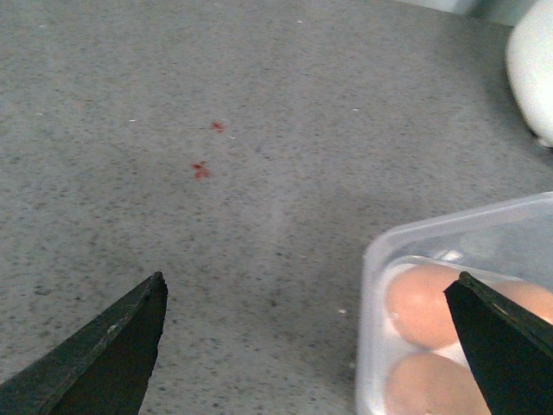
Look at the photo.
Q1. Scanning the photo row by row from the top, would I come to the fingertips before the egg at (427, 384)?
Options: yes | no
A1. yes

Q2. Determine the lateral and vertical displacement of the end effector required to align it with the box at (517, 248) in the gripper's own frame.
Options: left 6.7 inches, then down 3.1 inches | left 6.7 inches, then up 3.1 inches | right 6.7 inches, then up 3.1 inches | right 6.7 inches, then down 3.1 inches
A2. right 6.7 inches, then down 3.1 inches

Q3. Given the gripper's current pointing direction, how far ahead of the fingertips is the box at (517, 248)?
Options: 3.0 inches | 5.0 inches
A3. 5.0 inches

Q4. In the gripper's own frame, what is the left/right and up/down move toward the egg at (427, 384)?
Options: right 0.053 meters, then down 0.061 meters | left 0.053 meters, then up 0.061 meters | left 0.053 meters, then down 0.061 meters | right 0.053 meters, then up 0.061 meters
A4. right 0.053 meters, then down 0.061 meters

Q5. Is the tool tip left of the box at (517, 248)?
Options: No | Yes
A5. Yes

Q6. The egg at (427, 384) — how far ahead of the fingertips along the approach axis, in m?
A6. 0.008 meters

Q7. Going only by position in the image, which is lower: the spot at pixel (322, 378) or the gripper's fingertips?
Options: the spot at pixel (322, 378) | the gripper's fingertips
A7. the spot at pixel (322, 378)

